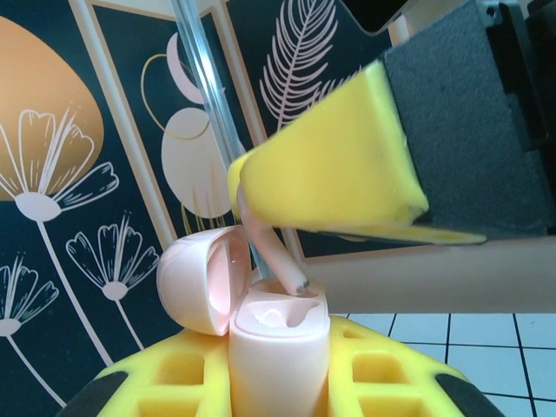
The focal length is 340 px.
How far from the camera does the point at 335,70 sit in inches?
26.74

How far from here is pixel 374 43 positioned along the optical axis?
63.2 cm

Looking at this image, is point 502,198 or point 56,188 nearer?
point 502,198

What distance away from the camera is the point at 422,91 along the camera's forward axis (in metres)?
0.07

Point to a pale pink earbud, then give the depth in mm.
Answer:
[268, 248], 87 mm

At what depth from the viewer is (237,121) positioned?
820 mm

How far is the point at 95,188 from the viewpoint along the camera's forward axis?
1.821 feet

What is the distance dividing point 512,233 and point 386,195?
0.099ft

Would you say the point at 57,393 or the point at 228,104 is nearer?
the point at 57,393

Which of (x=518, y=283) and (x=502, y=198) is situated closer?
(x=502, y=198)

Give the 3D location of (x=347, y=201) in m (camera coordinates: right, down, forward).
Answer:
(0.015, -0.002, 0.072)

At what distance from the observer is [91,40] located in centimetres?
59.1

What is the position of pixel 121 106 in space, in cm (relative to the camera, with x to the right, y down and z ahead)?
(-28.2, -18.9, 62.1)

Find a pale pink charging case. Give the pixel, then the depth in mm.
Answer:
[276,343], 60 mm

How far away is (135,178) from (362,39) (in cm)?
49.3

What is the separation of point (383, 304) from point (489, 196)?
76.5 cm

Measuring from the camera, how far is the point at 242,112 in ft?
2.65

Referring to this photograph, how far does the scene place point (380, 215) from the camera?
0.07 m

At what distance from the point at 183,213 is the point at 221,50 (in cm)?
38.5
